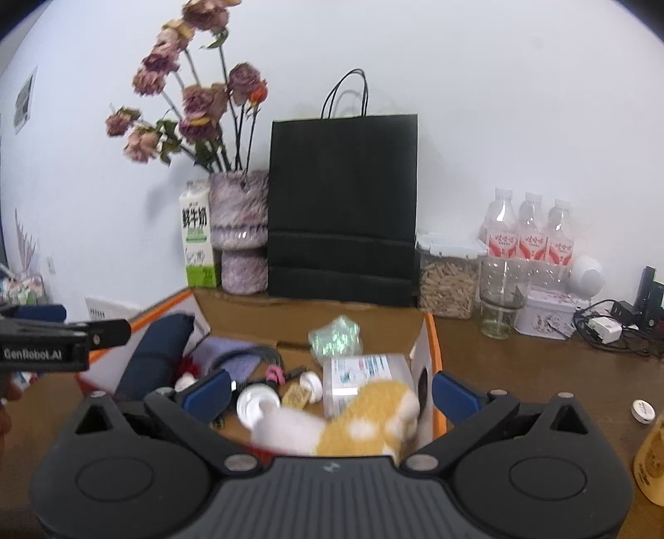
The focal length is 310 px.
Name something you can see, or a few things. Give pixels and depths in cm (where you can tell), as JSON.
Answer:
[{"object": "navy pouch", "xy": [158, 353], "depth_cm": 27.0}, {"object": "tin", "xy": [544, 317], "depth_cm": 42.0}, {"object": "orange-rimmed cardboard box", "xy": [380, 326], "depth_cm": 37.5}, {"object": "coiled grey cable", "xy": [257, 351]}, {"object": "white tissue pack", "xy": [361, 373], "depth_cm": 28.8}, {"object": "yellow-and-white plush", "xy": [365, 419], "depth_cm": 20.7}]

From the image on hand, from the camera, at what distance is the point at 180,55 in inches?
21.25

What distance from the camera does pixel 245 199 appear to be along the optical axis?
526mm

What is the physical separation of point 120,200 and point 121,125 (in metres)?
0.392

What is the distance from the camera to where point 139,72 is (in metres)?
0.380

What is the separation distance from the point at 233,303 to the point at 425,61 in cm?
55.3

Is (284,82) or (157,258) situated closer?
(284,82)

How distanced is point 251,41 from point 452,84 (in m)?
0.449

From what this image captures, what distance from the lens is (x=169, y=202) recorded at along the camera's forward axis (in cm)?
71.6

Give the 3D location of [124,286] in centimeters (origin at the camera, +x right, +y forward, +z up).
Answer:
(-71.9, 89.1, 4.5)

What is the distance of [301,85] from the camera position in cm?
51.8

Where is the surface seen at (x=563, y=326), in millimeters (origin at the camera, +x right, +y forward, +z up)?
(383, 408, -45)

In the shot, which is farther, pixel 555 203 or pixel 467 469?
pixel 555 203

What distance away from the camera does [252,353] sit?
0.382 m

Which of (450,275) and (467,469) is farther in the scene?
(450,275)

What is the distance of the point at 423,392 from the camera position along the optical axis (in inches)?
10.32

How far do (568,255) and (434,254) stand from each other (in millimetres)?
278

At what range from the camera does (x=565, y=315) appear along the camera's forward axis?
0.405 metres
